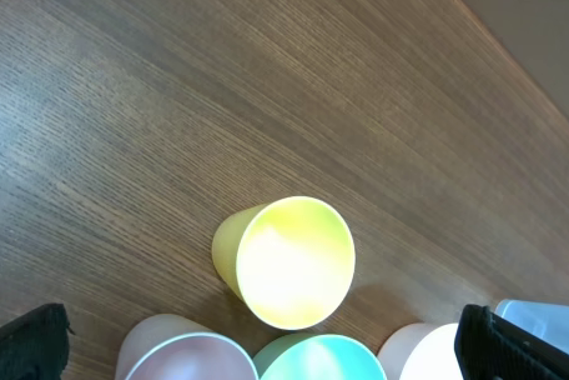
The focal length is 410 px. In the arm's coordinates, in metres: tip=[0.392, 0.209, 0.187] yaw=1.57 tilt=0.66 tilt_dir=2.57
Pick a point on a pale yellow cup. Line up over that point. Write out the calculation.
Pale yellow cup: pixel (283, 248)
Going straight down, the gripper lands at: (148, 252)
Offset right in the image ≈ 0.096 m
Offset up in the image ≈ 0.003 m
Image right, in the arm's axes = (cos(yaw), sin(yaw)) = (cos(1.57), sin(1.57)) = (0.001, 1.000)
Image up, in the arm's axes = (-sin(yaw), cos(yaw)) = (-1.000, 0.001)
Move = offset right · image right + offset up · image up = 0.096 · (0.001, 1.000) + 0.003 · (-1.000, 0.001) = (-0.003, 0.096) m
Goal = tip + move = (0.392, 0.209) + (-0.003, 0.096) = (0.389, 0.305) m
Distance to move = √((-0.003)² + 0.096²) = 0.096 m
Lined up already (within 0.02 m)? 0.096 ≥ 0.02, so no
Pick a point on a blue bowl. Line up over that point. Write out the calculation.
Blue bowl: pixel (320, 369)
Going straight down, the gripper lands at: (148, 252)
Offset right in the image ≈ 0.137 m
Offset up in the image ≈ -0.096 m
Image right, in the arm's axes = (cos(yaw), sin(yaw)) = (cos(1.57), sin(1.57)) = (0.001, 1.000)
Image up, in the arm's axes = (-sin(yaw), cos(yaw)) = (-1.000, 0.001)
Move = offset right · image right + offset up · image up = 0.137 · (0.001, 1.000) + (-0.096) · (-1.000, 0.001) = (0.096, 0.137) m
Goal = tip + move = (0.392, 0.209) + (0.096, 0.137) = (0.488, 0.346) m
Distance to move = √(0.096² + 0.137²) = 0.167 m
Lined up already (within 0.02 m)? 0.167 ≥ 0.02, so no
